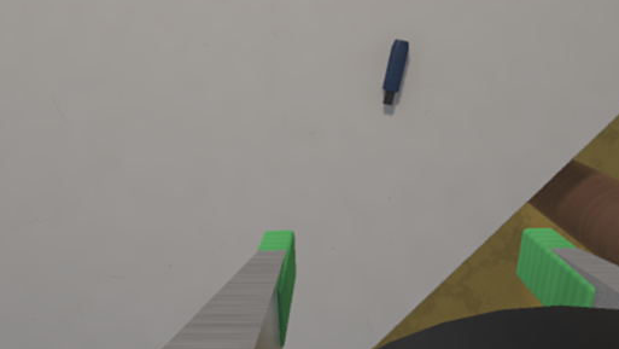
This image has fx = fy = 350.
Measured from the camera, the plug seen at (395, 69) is 28 centimeters away.
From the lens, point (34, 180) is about 36 centimeters away.
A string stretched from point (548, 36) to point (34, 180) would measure 50 centimeters.
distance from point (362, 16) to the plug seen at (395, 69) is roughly 5 centimeters
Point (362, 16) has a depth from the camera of 29 centimeters.
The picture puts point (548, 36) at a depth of 28 centimeters.
